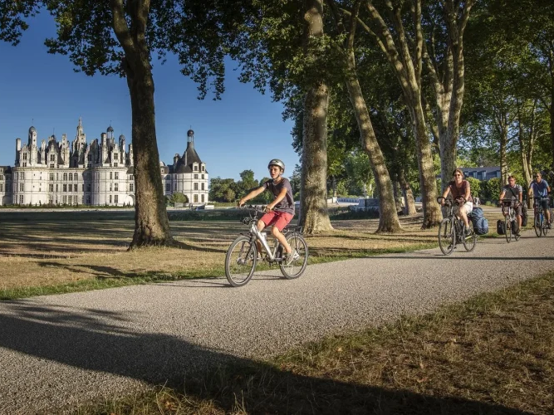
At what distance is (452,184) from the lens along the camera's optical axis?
12625 millimetres

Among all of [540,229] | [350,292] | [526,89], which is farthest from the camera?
[526,89]

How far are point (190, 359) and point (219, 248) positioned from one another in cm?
1036

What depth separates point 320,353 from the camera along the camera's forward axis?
3964 mm

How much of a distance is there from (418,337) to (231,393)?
6.47 ft

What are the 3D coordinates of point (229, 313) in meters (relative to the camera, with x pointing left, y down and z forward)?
(0.51, 1.14, 5.65)

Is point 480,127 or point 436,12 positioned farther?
point 480,127

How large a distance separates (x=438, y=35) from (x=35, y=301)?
2769cm

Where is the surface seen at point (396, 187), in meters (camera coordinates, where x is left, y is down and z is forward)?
(-9.79, -1.67, 43.59)

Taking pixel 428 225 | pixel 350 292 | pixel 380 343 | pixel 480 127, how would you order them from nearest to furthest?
pixel 380 343
pixel 350 292
pixel 428 225
pixel 480 127

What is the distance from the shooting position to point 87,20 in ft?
53.8

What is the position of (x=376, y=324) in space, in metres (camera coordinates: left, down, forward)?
(-0.96, 1.12, 5.12)

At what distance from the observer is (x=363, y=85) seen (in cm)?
3076

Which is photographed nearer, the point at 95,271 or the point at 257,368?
the point at 257,368

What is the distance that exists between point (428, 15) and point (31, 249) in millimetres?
22447

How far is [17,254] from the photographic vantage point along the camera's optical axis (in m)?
13.8

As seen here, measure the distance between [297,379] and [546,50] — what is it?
122ft

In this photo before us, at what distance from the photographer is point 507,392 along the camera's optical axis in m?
3.27

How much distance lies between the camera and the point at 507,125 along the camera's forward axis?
149 ft

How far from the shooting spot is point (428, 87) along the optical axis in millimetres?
31730

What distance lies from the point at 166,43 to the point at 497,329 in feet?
53.2

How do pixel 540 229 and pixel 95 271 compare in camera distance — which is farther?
pixel 540 229

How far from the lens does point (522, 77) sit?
35578 millimetres
